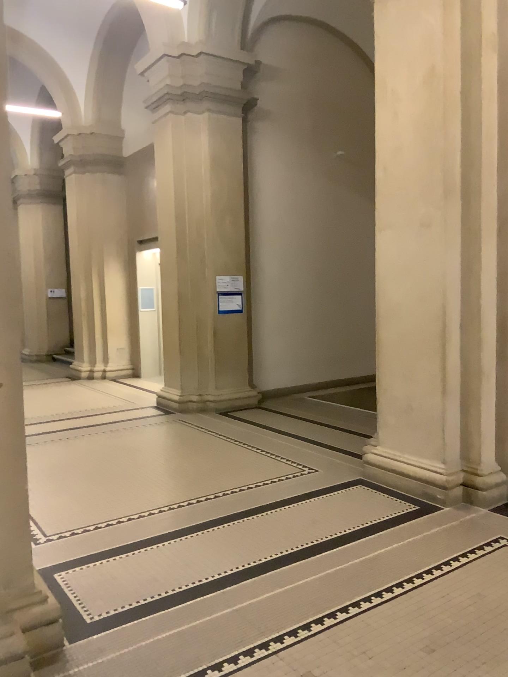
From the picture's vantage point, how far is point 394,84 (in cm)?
431

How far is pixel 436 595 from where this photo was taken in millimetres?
2832

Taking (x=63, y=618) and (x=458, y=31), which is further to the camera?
(x=458, y=31)

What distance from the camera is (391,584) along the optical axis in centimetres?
293

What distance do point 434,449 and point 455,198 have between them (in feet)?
6.10

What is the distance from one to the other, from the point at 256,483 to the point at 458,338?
1.92 m

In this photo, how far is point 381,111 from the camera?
4.42 meters

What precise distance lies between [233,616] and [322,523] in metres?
1.20

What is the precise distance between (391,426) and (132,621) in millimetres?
2589

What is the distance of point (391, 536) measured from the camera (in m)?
3.51

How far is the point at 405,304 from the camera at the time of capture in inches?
171

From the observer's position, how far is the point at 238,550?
3.38 meters

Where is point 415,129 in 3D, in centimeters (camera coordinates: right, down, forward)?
(120, -149, 416)

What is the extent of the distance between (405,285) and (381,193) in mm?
773

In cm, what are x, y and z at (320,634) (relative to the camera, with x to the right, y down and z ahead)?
(30, 136, 253)

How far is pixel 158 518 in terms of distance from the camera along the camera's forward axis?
12.7ft

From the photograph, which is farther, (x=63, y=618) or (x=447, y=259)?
(x=447, y=259)

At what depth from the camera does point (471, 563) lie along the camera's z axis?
3145 mm

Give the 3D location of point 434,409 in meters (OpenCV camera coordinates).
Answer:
(1.36, 0.59, 4.23)

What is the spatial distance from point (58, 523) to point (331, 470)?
2.20 metres
